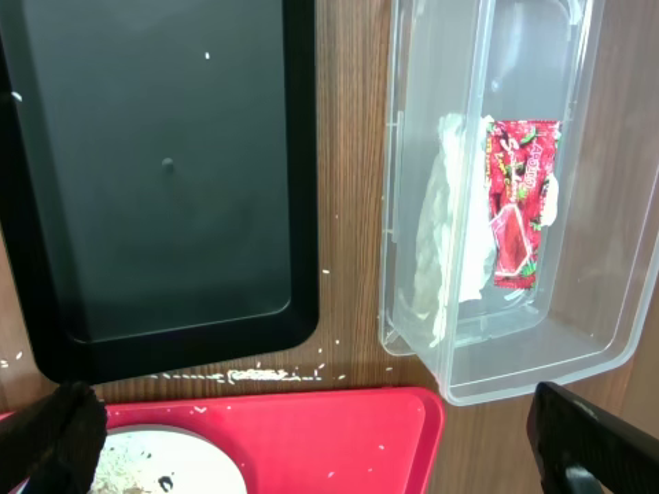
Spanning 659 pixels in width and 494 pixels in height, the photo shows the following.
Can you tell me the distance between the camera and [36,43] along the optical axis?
25.0 centimetres

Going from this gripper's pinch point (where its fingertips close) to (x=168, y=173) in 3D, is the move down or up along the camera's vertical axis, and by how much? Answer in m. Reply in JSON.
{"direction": "up", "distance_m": 0.083}

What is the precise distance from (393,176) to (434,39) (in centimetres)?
10.2

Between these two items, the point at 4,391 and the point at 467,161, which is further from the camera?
the point at 4,391

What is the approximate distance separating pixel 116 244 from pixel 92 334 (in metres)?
0.07

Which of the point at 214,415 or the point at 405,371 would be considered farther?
the point at 405,371

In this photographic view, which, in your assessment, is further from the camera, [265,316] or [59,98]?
[265,316]

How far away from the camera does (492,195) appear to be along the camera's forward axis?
13.63 inches

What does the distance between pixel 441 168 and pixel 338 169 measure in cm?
8.0

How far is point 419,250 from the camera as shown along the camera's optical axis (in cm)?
33.5

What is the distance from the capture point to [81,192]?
28.1 centimetres

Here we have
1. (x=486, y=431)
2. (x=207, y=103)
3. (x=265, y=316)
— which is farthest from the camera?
(x=486, y=431)

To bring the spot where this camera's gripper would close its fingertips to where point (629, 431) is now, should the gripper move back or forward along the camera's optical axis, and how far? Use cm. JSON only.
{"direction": "back", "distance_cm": 2.4}

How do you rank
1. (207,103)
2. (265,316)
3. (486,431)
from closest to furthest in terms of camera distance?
(207,103) < (265,316) < (486,431)

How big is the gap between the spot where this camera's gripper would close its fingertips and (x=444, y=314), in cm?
22.0

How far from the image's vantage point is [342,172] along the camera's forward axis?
342mm

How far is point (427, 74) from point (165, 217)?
0.694ft

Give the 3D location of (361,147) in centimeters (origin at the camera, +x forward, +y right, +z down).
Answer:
(34.1, 2.4, -7.6)

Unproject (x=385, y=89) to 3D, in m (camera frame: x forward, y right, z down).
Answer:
(0.334, 0.041, -0.117)

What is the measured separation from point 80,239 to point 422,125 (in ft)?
0.81

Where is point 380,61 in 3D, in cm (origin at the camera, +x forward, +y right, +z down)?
(32.6, 3.7, -13.6)

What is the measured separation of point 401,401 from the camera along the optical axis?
1.418 ft

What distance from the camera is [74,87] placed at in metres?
0.26

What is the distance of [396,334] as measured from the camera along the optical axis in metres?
0.40

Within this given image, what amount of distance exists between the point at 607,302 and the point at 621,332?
2.6 cm

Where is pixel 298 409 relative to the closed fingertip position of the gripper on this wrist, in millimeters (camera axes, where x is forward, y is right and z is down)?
(298, -24, 110)

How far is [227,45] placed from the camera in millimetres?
285
